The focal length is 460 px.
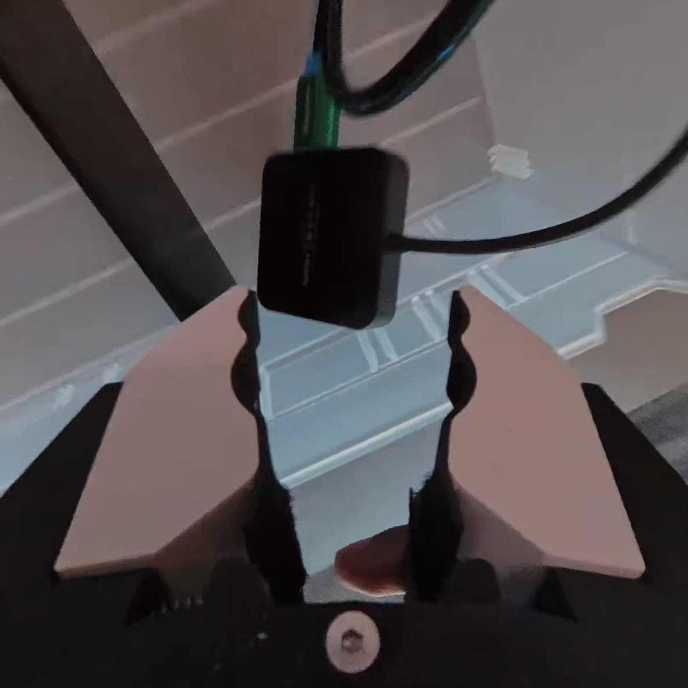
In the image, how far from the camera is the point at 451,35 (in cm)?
8.1

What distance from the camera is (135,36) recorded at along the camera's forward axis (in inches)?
6.19

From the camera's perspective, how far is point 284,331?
0.663 feet

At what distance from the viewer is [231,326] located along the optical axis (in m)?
0.11

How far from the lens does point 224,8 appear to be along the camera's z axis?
15.7 cm

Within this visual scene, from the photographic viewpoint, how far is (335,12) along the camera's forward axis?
0.15 meters

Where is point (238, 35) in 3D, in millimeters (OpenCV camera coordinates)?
(-37, -111, 162)

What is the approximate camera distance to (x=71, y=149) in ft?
0.52

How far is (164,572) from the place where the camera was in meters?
0.07

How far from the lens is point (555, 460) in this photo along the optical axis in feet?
0.25

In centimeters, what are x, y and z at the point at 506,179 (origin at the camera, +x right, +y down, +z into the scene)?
(7.3, -7.5, 20.3)

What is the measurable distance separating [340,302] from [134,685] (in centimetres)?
10.8

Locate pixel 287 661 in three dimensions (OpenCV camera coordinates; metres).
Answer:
(-0.006, 0.033, 0.050)
